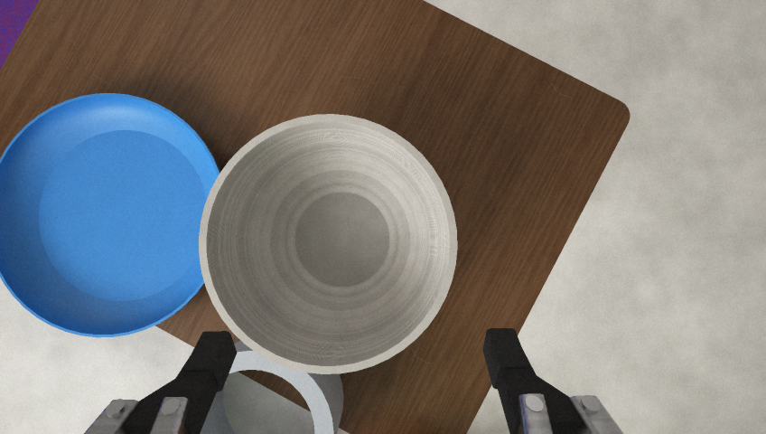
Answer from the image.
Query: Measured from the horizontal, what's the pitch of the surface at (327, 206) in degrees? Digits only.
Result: 0
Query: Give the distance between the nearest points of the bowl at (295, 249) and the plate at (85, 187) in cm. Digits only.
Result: 1.9
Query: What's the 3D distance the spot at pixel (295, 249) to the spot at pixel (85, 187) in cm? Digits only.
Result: 16.3
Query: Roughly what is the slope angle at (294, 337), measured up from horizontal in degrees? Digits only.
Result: 75
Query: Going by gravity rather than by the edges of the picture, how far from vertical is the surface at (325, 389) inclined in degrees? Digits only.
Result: 1
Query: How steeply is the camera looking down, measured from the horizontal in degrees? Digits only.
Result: 88
